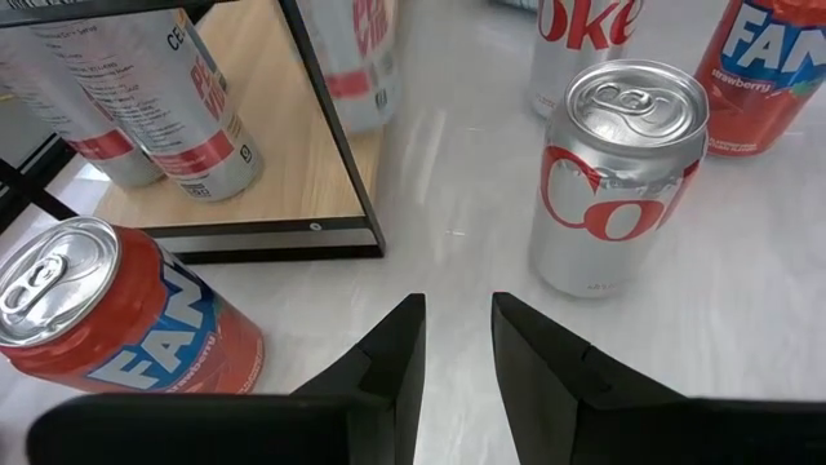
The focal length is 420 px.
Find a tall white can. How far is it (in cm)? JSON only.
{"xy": [349, 23], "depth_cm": 22.3}
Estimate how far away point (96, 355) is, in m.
0.150
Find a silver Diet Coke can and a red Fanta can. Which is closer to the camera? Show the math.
Silver Diet Coke can: pixel (624, 154), depth ~ 15.8 cm
Red Fanta can: pixel (762, 71), depth ~ 23.6 cm
Depths: 15.8 < 23.6
Closer: silver Diet Coke can
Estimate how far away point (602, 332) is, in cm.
23.9
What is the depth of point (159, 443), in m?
0.036
